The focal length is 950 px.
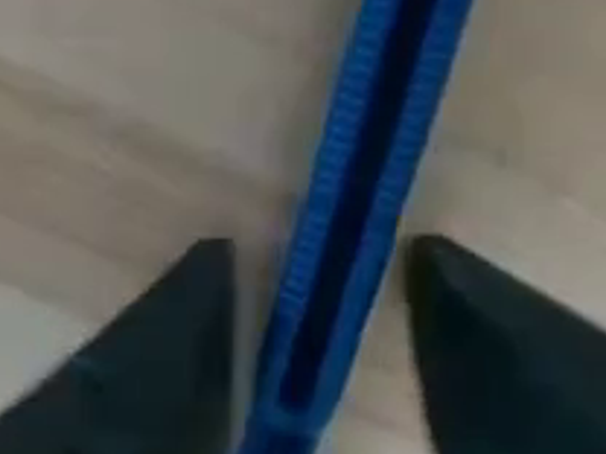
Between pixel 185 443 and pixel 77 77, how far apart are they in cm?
3.4

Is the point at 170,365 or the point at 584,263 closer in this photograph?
the point at 170,365

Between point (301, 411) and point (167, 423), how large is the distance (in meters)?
0.03

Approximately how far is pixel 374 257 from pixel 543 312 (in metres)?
0.02

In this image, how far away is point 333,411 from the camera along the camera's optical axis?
0.317ft

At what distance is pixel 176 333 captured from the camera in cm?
8.0

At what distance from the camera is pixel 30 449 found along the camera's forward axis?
0.203 ft

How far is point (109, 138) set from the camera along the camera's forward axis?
87mm

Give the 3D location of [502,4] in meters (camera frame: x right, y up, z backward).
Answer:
(0.017, 0.019, -0.080)

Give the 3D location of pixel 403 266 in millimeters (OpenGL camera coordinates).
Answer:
(9, -4, -93)

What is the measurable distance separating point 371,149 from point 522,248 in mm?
21

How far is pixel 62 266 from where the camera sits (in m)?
0.09

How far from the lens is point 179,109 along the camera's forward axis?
0.284ft

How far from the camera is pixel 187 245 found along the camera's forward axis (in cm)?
9.4

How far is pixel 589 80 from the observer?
0.278 ft

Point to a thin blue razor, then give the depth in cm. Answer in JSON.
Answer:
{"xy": [400, 74], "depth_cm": 8.2}
